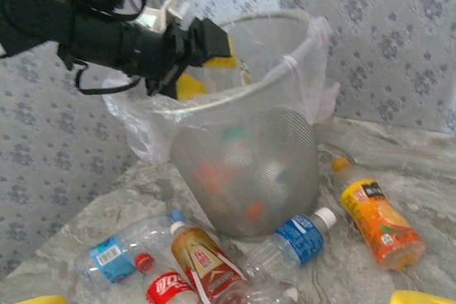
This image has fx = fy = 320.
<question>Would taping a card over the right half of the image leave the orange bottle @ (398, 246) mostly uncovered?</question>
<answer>no</answer>
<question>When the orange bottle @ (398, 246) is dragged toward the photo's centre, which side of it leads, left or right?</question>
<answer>left</answer>
